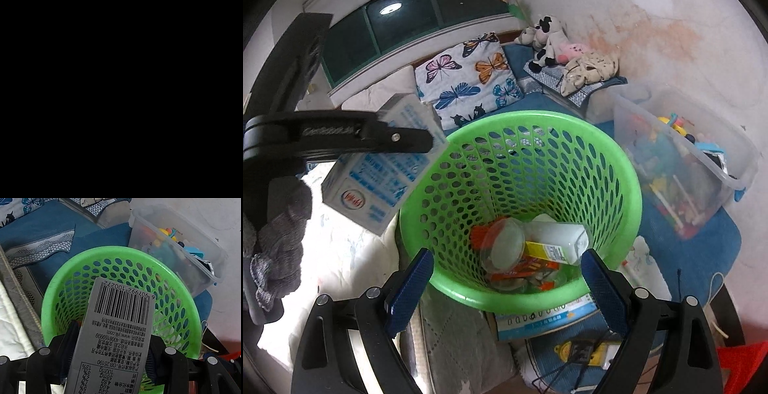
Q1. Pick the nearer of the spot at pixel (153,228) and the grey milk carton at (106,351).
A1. the grey milk carton at (106,351)

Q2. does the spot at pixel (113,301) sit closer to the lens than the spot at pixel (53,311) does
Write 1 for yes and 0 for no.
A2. 1

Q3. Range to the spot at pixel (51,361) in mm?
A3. approximately 66 millimeters

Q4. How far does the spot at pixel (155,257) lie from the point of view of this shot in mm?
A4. approximately 570 millimeters

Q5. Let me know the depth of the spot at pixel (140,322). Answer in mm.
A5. approximately 80 millimeters

